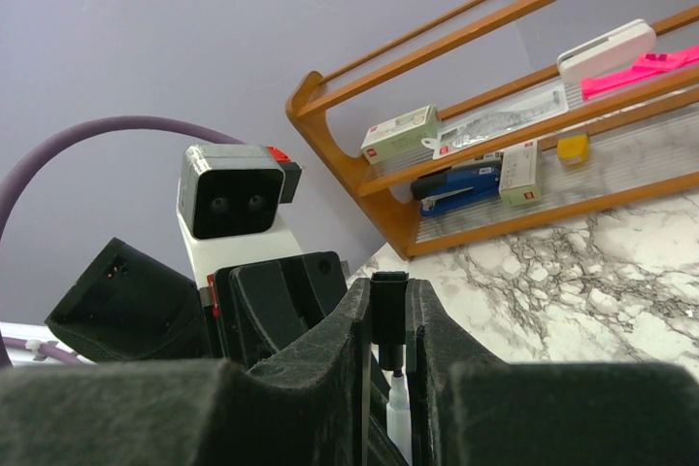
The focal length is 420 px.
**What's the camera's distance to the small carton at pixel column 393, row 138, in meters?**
0.593 meters

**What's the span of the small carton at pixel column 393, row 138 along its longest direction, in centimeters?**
12.0 centimeters

